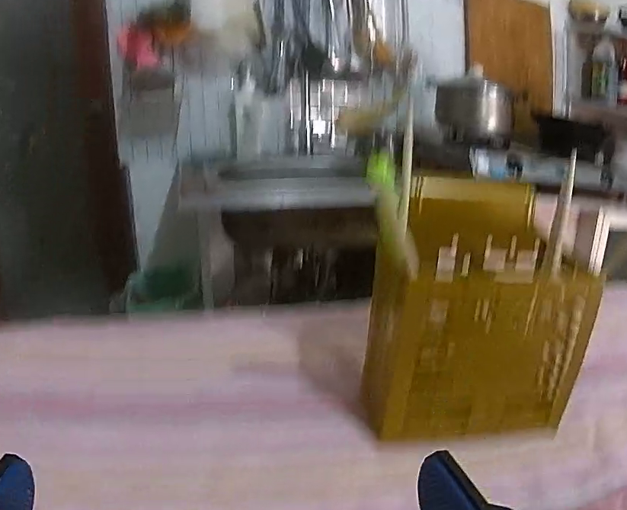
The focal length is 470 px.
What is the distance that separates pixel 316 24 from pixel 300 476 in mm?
1395

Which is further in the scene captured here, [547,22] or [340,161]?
[547,22]

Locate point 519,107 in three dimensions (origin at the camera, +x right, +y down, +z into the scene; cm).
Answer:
(82.3, -59.3, 167.4)

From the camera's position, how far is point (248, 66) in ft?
4.521

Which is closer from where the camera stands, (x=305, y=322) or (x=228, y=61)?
(x=305, y=322)

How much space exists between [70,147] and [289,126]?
0.715m

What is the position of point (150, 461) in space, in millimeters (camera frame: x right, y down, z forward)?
(-101, 131, 265)

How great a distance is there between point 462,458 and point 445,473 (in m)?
0.223

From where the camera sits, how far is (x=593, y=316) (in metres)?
0.283

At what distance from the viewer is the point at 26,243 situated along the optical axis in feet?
4.722

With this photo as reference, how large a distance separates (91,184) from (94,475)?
1.376 metres

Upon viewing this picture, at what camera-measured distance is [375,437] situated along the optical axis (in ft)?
1.003

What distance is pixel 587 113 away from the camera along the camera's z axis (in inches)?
68.31

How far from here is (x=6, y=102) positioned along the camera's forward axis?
4.143 ft

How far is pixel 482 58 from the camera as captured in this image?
158.9 cm

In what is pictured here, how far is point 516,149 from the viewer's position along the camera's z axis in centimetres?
133.2

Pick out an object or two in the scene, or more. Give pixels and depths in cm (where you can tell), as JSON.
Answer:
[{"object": "brown door", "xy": [33, 94], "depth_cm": 128.3}, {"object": "sink", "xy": [285, 171]}, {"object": "pink striped tablecloth", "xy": [146, 420], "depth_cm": 30.2}, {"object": "yellow perforated utensil holder", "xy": [483, 338], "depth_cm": 27.7}]

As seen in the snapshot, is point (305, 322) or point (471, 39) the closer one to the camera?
point (305, 322)
